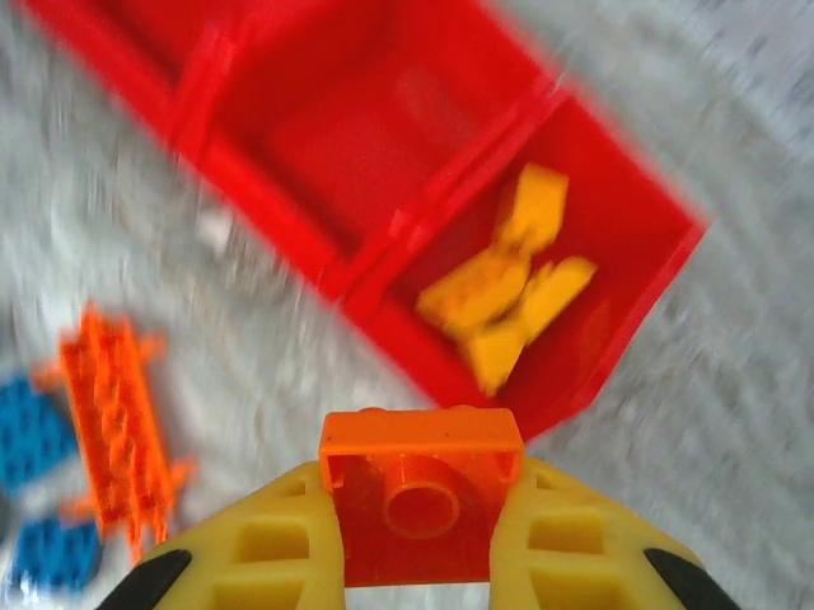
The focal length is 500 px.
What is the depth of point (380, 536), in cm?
8.5
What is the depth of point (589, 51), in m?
0.394
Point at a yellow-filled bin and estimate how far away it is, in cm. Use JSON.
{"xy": [636, 272], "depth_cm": 28.8}
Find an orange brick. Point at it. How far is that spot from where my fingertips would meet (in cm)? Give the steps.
Where the fingertips would meet: at (414, 493), depth ≈ 9.3 cm
Orange brick: at (420, 488), depth ≈ 8.1 cm
Forward = object depth - fingertip depth = 8.1 - 9.3 = -1.2 cm
Right of the fingertips ≈ 0.1 cm
Down from the fingertips ≈ -0.5 cm
Total distance = √(forward² + right² + down²) = √((-1.2)² + 0.1² + (-0.5)²) = 1.3 cm
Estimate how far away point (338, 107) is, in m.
0.321
